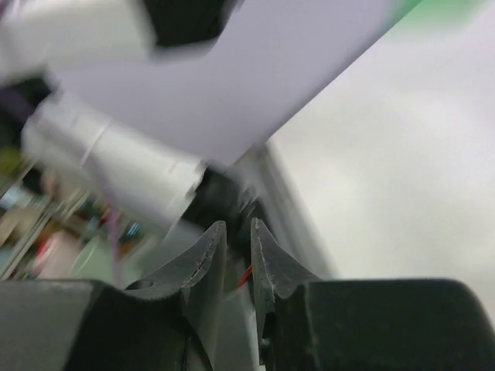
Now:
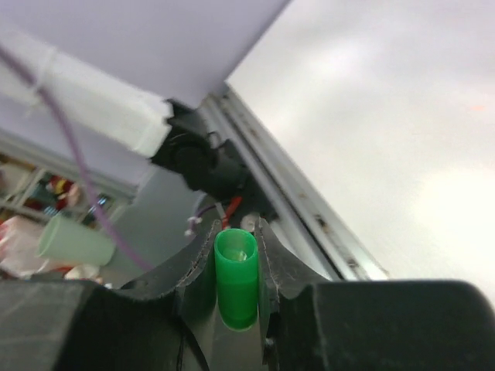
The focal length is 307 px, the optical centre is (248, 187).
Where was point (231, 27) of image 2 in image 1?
[280, 91]
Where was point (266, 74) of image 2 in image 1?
[306, 140]
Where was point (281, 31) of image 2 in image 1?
[327, 100]
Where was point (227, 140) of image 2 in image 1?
[258, 197]
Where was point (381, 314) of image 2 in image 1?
on the gripper
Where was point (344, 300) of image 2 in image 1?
on the gripper
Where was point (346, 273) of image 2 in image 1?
hidden
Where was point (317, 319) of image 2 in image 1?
on the gripper
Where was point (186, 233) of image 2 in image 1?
hidden
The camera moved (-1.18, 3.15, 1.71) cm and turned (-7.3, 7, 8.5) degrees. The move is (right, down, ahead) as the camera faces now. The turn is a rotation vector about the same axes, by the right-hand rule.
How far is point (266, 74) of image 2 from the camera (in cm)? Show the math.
Match in image 1: (306, 140)
Lens distortion: small
Corrected for the turn = (306, 140) rotated by (7.3, -7, -8.5) degrees = (258, 95)
Parallax in y = 95 - 74 = 21 px
Pixels from centre = 95 - 187 = -92 px
Depth = (focal length · move down - pixels from centre · move ahead) / parallax = (307 · 3.15 - (-92) · 1.71) / 21 = (967.05 - (-157.32)) / 21 = 1124.37 / 21 = 53.5 cm
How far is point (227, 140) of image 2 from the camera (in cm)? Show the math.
Match in image 1: (258, 197)
Lens distortion: small
Corrected for the turn = (258, 197) rotated by (7.3, -7, -8.5) degrees = (219, 159)
Parallax in y = 159 - 140 = 19 px
Pixels from centre = 159 - 187 = -28 px
Depth = (focal length · move down - pixels from centre · move ahead) / parallax = (307 · 3.15 - (-28) · 1.71) / 19 = (967.05 - (-47.88)) / 19 = 1014.93 / 19 = 53.4 cm
